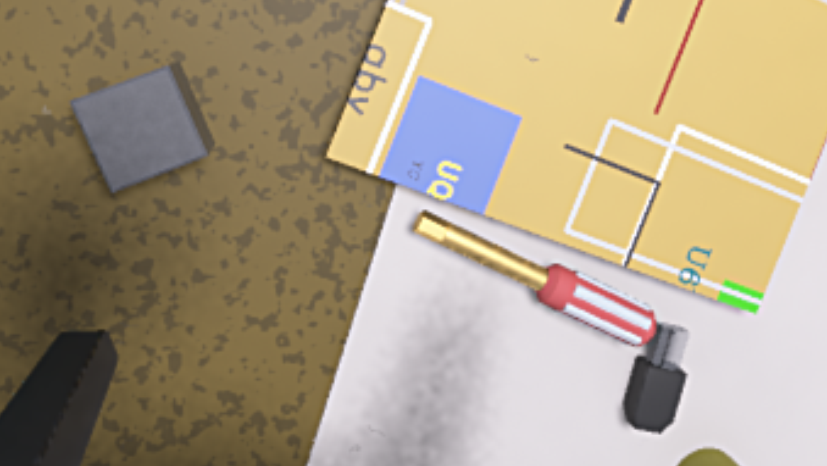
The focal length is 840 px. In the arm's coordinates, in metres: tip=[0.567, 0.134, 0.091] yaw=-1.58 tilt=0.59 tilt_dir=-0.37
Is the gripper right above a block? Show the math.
Block: at (145, 125)
Spot straight below the gripper: (370, 165)
Error right in the picture: about -0.067 m
Error up in the picture: about 0.017 m
Picture right, in the arm's axes = (cos(yaw), sin(yaw)) = (cos(-1.58), sin(-1.58)) = (-0.009, -1.000)
Picture up, in the arm's axes = (-sin(yaw), cos(yaw)) = (1.000, -0.009)
Move = error right * picture right + error up * picture up = -0.067 * (-0.009, -1.000) + 0.017 * (1.000, -0.009) = (0.018, 0.067) m
Goal = tip + move = (0.567, 0.134) + (0.018, 0.067) = (0.585, 0.201) m
Length of the move = sqrt(0.018^2 + 0.067^2) = 0.069 m
Lined up (within 0.02 m)? 0.069 >= 0.02, so no
